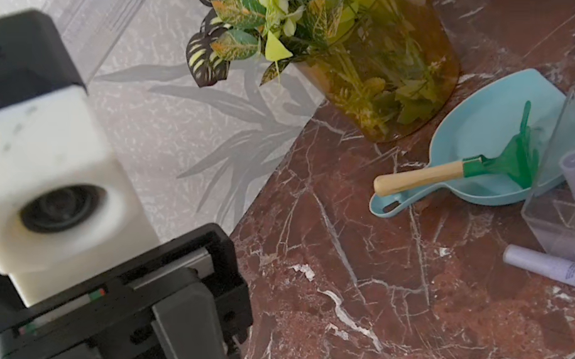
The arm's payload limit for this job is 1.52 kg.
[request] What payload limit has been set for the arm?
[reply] 1.52 kg
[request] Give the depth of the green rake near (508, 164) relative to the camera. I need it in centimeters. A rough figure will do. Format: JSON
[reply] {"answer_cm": 45}
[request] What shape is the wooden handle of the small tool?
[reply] A straight, rounded rod
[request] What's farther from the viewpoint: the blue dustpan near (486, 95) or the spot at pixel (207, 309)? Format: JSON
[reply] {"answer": "blue dustpan near (486, 95)"}
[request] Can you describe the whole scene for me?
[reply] A reddish-brown marble-patterned surface sits beside a pale wall covering with a grey leaf pattern. Leafy greenery and an amber see-through container are at the top, with a blue scoop and a small hand tool to the right. Part of a black and white device fills the left side.
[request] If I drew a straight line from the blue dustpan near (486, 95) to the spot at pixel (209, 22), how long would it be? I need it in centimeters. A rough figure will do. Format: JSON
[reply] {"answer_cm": 33}
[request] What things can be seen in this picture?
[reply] There is a light blue scoop, a small green tool with a wooden handle, leafy plants with an amber see-through container, a clear container, a pale purple stick-like item and part of a black and white device.
